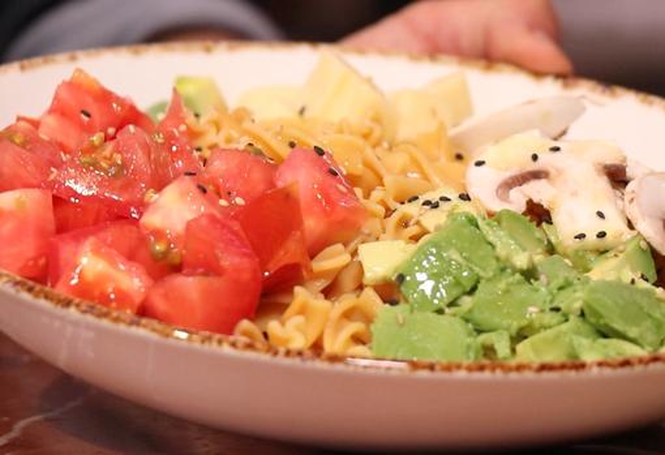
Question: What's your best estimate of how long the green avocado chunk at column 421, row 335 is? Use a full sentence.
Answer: The longest side of the green avocado chunk at column 421, row 335 is approximately 1.0 inches.

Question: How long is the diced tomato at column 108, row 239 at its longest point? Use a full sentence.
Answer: The longest visible dimension of the diced tomato at column 108, row 239 is 1.3 inches.

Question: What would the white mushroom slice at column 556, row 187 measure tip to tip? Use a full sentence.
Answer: The length of the white mushroom slice at column 556, row 187 is about 1.9 inches.

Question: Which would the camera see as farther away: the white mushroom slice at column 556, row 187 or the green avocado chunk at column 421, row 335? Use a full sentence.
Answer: In terms of distance to the camera, between the white mushroom slice at column 556, row 187 and the green avocado chunk at column 421, row 335 the larger belongs to the white mushroom slice.

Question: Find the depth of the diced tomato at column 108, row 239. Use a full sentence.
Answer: The diced tomato at column 108, row 239 sits 16.7 inches from the camera.

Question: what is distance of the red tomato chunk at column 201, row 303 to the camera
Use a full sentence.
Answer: Along the camera's viewing axis, the red tomato chunk at column 201, row 303 is 16.1 inches out.

